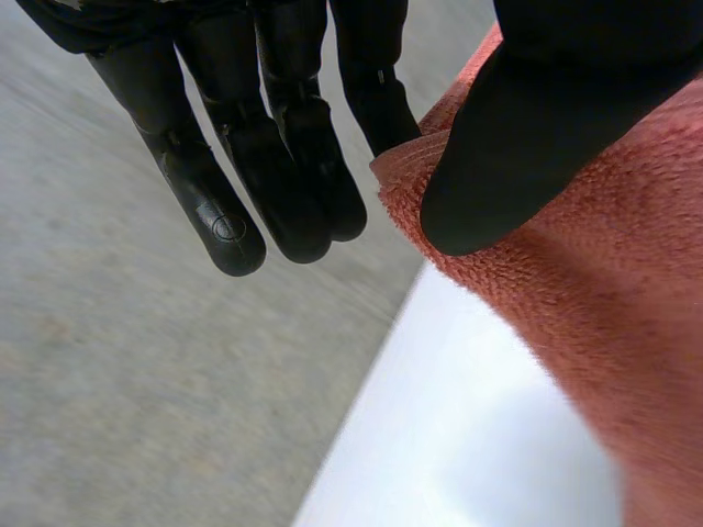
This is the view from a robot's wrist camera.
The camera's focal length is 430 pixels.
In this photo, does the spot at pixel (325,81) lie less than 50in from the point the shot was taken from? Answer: Yes
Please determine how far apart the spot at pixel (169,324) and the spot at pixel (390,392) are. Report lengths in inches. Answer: 12.5
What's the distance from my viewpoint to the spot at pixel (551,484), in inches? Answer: 10.7
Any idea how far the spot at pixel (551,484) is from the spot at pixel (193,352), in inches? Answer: 18.8
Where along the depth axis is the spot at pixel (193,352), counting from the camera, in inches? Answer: 23.6
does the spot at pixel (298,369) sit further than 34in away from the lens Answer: No
